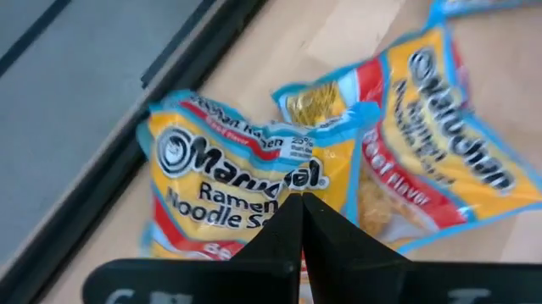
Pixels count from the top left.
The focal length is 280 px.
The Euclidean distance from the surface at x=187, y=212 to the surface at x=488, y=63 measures 24.7 cm.
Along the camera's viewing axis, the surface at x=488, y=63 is 21.3 cm out.
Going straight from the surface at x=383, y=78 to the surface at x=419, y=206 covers 7.4 cm.
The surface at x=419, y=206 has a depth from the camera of 14.1 cm.
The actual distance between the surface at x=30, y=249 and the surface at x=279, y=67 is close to 20.1 cm.
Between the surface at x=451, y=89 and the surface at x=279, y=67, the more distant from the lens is the surface at x=279, y=67.
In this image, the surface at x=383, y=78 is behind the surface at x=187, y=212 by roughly 2.3 cm.
